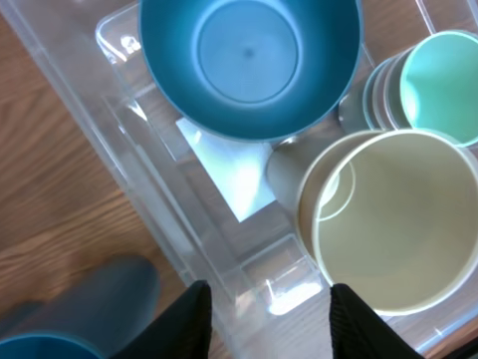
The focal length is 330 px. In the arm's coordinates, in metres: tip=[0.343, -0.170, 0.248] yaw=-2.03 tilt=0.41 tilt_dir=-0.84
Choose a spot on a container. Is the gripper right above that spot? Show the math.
Container: pixel (242, 252)
Going straight down, the gripper lands at: (235, 193)
Offset right in the picture: about 0.008 m
Offset up in the picture: about -0.065 m
Picture right, in the arm's axes = (cos(yaw), sin(yaw)) = (cos(-2.03), sin(-2.03)) = (-0.443, -0.896)
Picture up, in the arm's axes = (-sin(yaw), cos(yaw)) = (0.896, -0.443)
Move = offset right * picture right + offset up * picture up = 0.008 * (-0.443, -0.896) + (-0.065) * (0.896, -0.443) = (-0.062, 0.022) m
Goal = tip + move = (0.343, -0.170) + (-0.062, 0.022) = (0.281, -0.148) m
Distance to move = sqrt((-0.062)^2 + 0.022^2) = 0.066 m
Lined up (within 0.02 m)? 0.066 >= 0.02, so no
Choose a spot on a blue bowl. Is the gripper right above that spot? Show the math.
Blue bowl: pixel (253, 59)
Going straight down, the gripper lands at: (235, 193)
Offset right in the picture: about 0.015 m
Offset up in the picture: about 0.131 m
Picture right, in the arm's axes = (cos(yaw), sin(yaw)) = (cos(-2.03), sin(-2.03)) = (-0.443, -0.896)
Picture up, in the arm's axes = (-sin(yaw), cos(yaw)) = (0.896, -0.443)
Move = offset right * picture right + offset up * picture up = 0.015 * (-0.443, -0.896) + 0.131 * (0.896, -0.443) = (0.111, -0.071) m
Goal = tip + move = (0.343, -0.170) + (0.111, -0.071) = (0.454, -0.241) m
Distance to move = sqrt(0.111^2 + (-0.071)^2) = 0.132 m
Lined up (within 0.02 m)? 0.132 >= 0.02, so no
